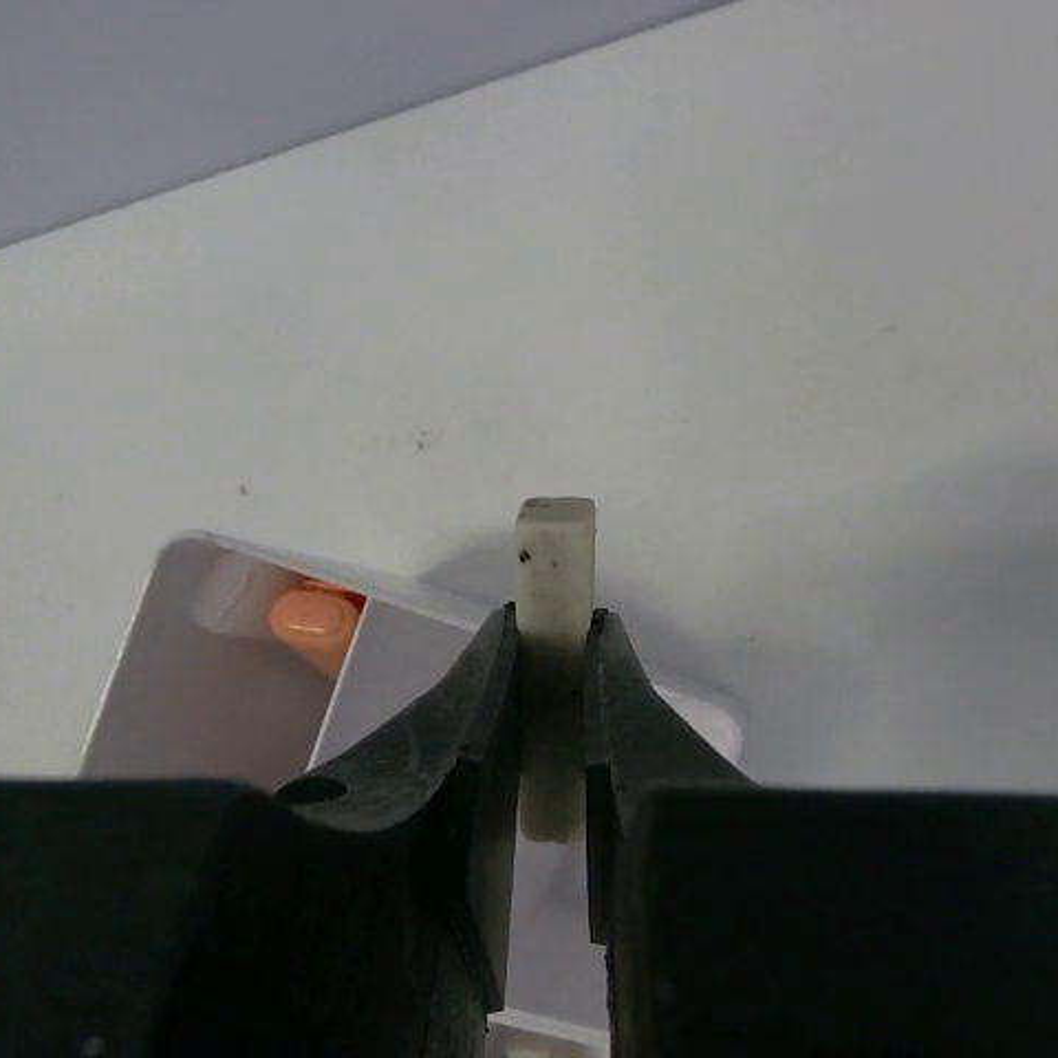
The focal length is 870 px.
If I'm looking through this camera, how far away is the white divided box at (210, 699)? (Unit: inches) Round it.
~9 inches.
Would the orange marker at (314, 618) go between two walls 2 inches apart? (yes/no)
Yes.
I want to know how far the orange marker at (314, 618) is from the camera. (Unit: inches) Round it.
~9 inches.
